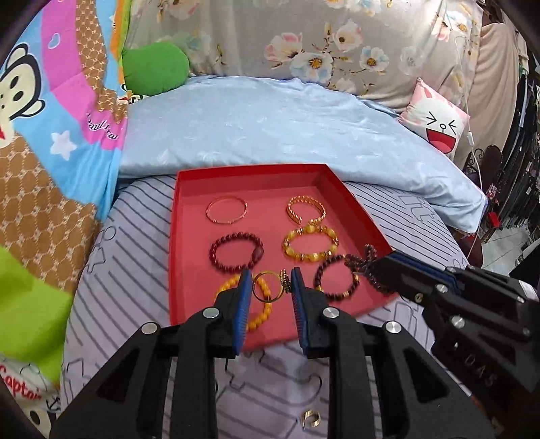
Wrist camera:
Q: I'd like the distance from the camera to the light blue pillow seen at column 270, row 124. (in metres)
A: 0.461 m
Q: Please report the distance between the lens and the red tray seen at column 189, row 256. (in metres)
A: 0.233 m
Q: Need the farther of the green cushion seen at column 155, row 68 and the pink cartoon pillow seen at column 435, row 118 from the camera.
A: the pink cartoon pillow
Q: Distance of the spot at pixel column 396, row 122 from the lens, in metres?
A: 0.815 m
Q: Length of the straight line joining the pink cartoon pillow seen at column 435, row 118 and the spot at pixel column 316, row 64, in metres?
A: 0.673 m
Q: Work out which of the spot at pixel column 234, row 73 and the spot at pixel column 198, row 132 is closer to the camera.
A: the spot at pixel column 198, row 132
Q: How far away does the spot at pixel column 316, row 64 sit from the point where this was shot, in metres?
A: 0.818 m
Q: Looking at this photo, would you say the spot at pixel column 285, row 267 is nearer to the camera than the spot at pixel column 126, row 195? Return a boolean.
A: true
